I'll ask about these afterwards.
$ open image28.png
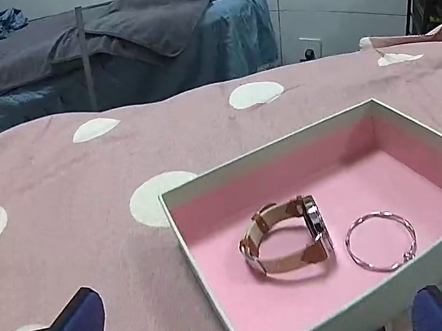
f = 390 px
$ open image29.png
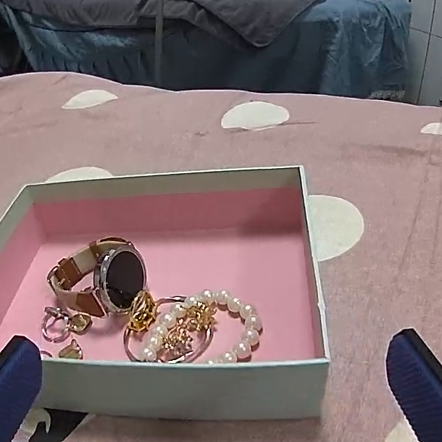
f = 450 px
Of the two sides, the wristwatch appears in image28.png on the right.
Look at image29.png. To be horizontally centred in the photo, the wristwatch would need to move right.
